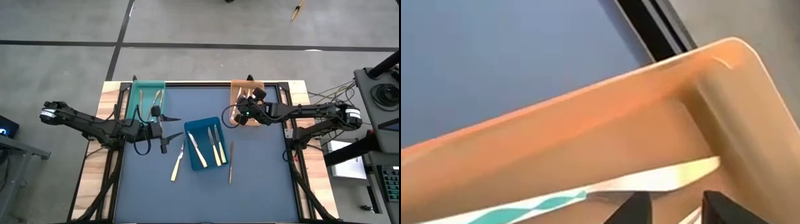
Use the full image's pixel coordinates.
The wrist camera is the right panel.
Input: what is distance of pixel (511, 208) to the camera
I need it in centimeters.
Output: 21.7 centimeters
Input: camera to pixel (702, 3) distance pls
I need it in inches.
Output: 73.1 inches
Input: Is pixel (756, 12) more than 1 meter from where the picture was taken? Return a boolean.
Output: True
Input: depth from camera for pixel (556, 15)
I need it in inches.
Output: 11.4 inches
